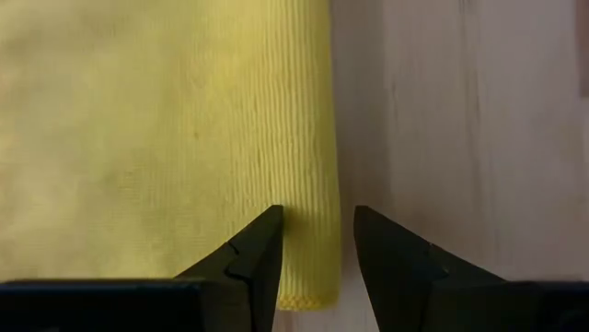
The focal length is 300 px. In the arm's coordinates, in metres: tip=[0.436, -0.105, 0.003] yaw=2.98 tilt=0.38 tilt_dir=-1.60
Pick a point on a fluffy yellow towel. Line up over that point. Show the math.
Fluffy yellow towel: at (167, 116)
Going straight down, the gripper lands at: (324, 220)
Offset right in the image ≈ -0.063 m
Offset up in the image ≈ 0.041 m
Image right, in the arm's axes = (cos(yaw), sin(yaw)) = (cos(2.98), sin(2.98)) = (-0.987, 0.161)
Image up, in the arm's axes = (-sin(yaw), cos(yaw)) = (-0.161, -0.987)
Move = offset right · image right + offset up · image up = -0.063 · (-0.987, 0.161) + 0.041 · (-0.161, -0.987) = (0.056, -0.051) m
New position = tip + move = (0.436, -0.105) + (0.056, -0.051) = (0.492, -0.156) m
Length of the move = √(0.056² + (-0.051)²) = 0.076 m
Lined up before the move (within 0.02 m)? 0.076 ≥ 0.02, so no
